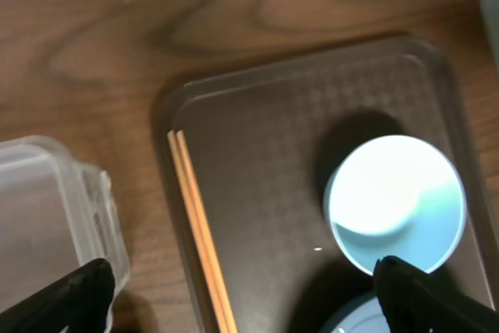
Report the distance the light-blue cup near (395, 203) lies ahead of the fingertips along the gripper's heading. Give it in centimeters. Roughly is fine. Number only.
18
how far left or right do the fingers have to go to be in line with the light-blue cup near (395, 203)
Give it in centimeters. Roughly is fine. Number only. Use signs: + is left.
-15
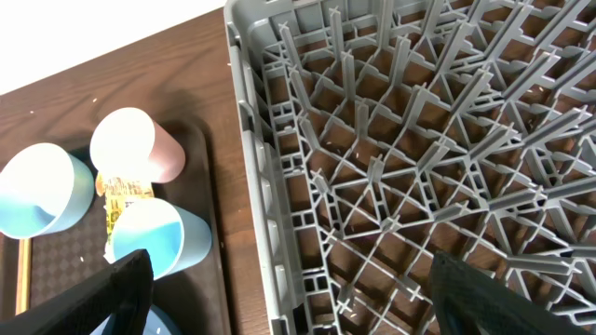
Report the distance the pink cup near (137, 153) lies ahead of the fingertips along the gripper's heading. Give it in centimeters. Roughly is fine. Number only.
22
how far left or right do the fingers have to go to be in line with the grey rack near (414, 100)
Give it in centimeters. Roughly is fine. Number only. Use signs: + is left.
-11
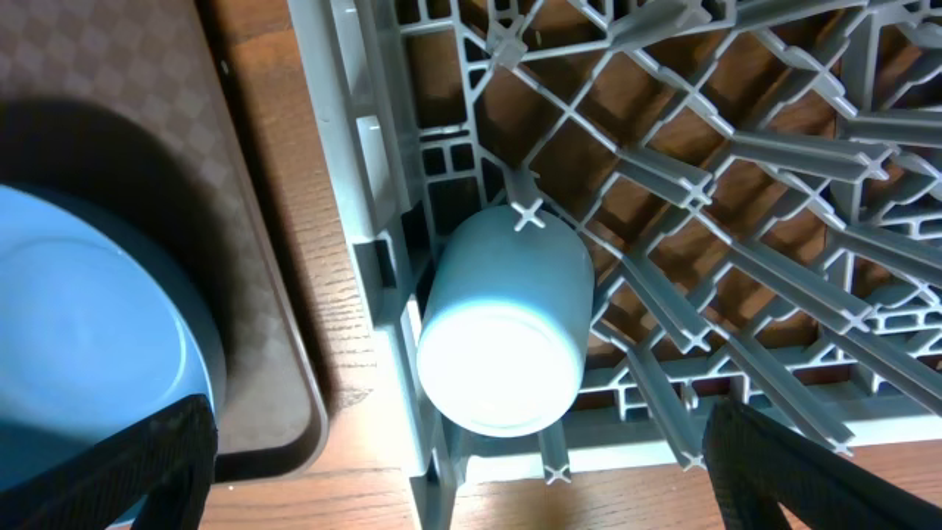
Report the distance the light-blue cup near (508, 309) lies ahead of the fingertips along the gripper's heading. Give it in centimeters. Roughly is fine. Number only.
6
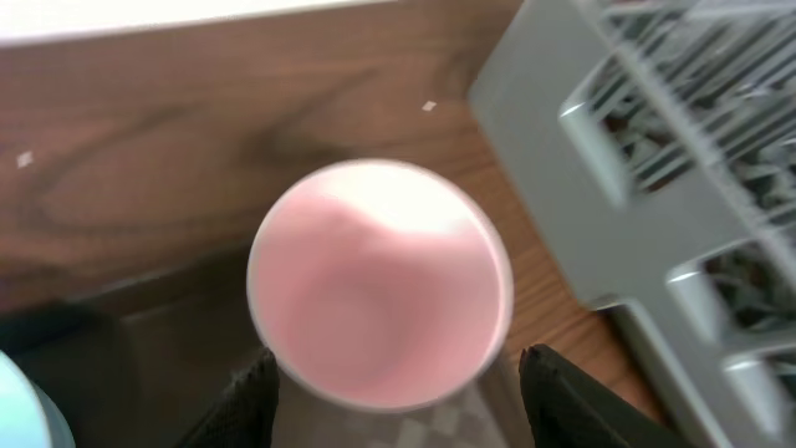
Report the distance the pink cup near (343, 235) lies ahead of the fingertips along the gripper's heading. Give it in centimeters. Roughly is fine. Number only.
5
